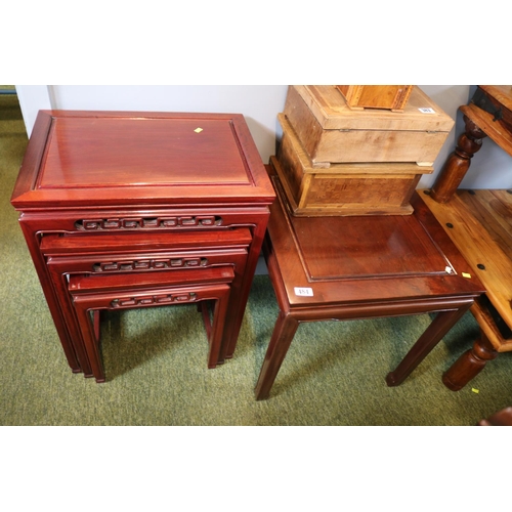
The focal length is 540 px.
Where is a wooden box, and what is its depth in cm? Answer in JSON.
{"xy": [366, 128], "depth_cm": 119.5}
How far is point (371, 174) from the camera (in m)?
1.28
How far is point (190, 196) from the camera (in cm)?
107.8
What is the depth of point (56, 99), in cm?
126.5
